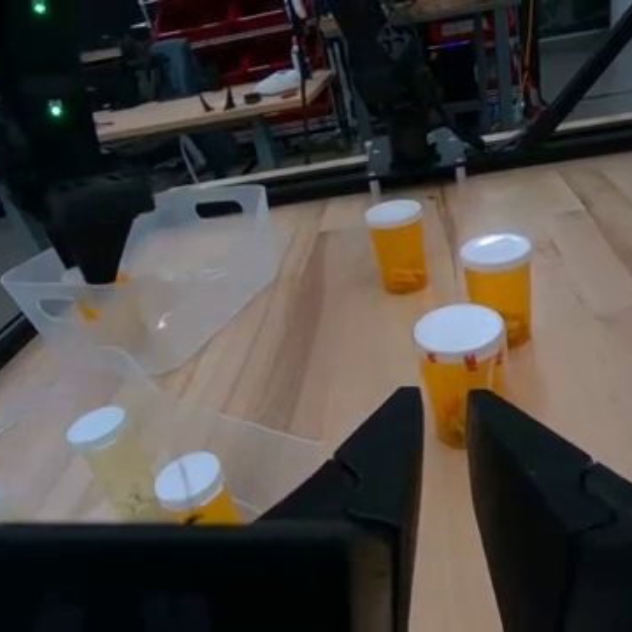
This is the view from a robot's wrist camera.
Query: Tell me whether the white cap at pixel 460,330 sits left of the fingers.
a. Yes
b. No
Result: b.
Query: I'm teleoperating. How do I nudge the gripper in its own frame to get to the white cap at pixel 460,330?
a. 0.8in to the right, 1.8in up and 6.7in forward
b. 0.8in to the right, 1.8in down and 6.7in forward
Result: b.
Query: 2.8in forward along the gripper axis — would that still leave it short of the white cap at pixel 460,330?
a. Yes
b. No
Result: a.
